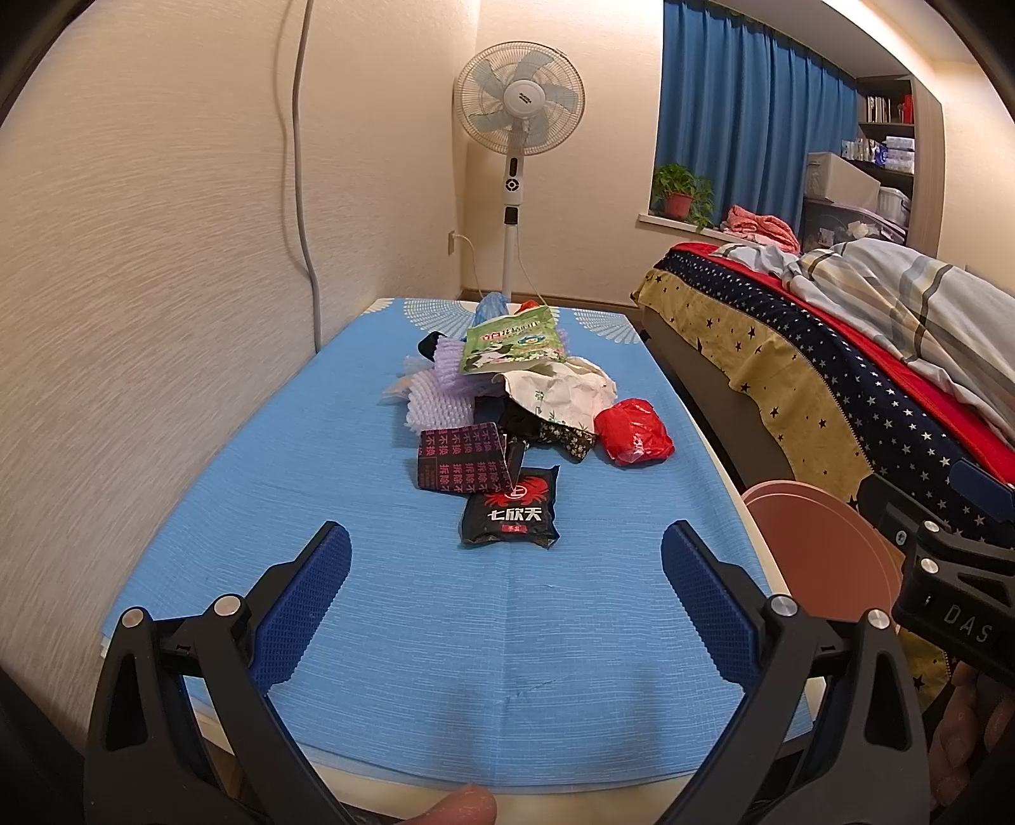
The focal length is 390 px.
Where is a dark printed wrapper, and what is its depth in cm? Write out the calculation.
Pixel: (457, 456)
Endpoints: (463, 427), (469, 494)
Apparent size = √((469 − 463)² + (494 − 427)²) = 67 px
Real size ≈ 5.2 cm
Distance from the camera = focal length × real size / apparent size = 390 × 5.2 / 67 = 30.3 cm
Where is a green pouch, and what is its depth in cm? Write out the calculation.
Pixel: (516, 343)
Endpoints: (461, 358), (558, 333)
Apparent size = √((558 − 461)² + (358 − 333)²) = 100 px
Real size ≈ 9.8 cm
Distance from the camera = focal length × real size / apparent size = 390 × 9.8 / 100 = 38.2 cm
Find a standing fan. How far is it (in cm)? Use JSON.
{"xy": [519, 127], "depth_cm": 104.6}
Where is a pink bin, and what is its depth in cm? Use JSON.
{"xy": [818, 545], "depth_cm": 36.0}
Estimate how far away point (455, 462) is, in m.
0.299
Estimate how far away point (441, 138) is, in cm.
91.6
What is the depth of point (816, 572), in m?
0.361
